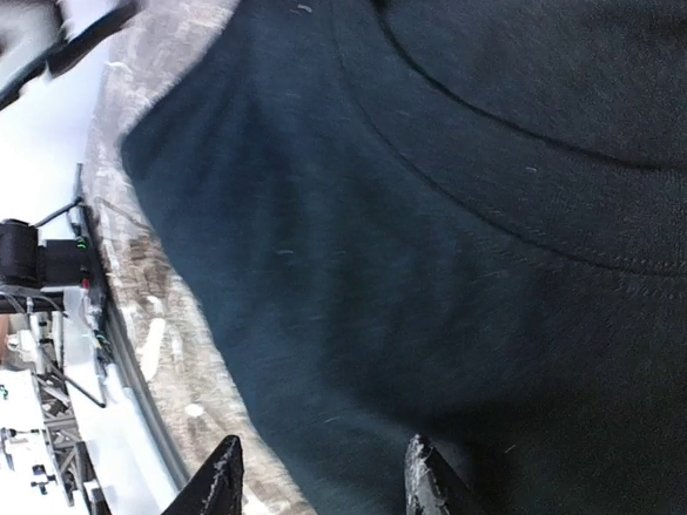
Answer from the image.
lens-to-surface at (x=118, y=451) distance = 43.3 centimeters
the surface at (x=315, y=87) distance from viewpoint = 14.0 centimeters
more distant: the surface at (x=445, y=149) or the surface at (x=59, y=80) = The surface at (x=59, y=80)
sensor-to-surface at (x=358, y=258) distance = 12.6 centimeters
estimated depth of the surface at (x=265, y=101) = 15.6 centimeters
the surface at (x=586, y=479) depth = 8.5 centimeters
